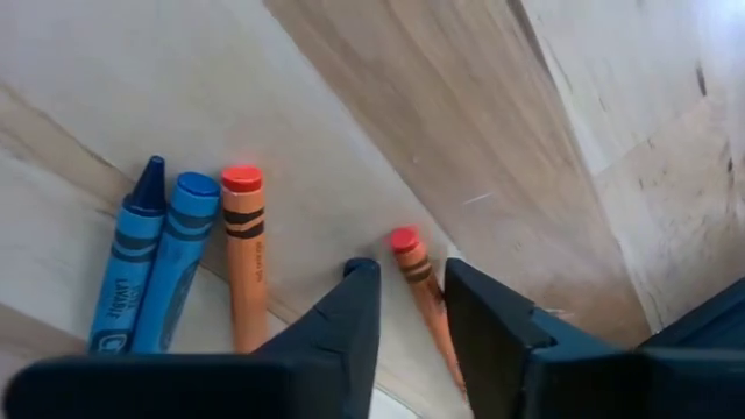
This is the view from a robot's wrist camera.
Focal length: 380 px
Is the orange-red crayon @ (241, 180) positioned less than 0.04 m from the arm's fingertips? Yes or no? No.
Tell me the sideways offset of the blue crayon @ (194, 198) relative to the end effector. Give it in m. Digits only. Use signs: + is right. -0.047
